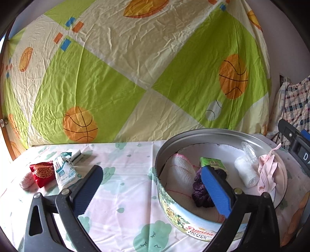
### need distance the round tin at pixel (174, 209) to the spot at (222, 112)
A rough figure will do.
353 millimetres

### closer one? the spot at (228, 95) / the rolled white bandage at pixel (245, 173)
The rolled white bandage at pixel (245, 173)

### Tell me how far into the scene the dark purple scrunchie at pixel (199, 192) sits, measured from the camera. A rough figure will do.
134 millimetres

### Work out how far the white-and-blue plastic packet at pixel (64, 173) is from the camera's viewpoint. A rough figure will do.
220 millimetres

### What's the depth of the spot at (127, 92) in this frame? A rough figure will do.
316 millimetres

### Estimate the distance from the camera to the round tin at pixel (174, 209). A rough figure will do.
117 millimetres

### Looking at this photo, what's the depth of the spot at (242, 74)? A rough figure will do.
286 millimetres

### Which one is more in the foreground, the spot at (167, 229) or the spot at (222, 112)?
The spot at (167, 229)

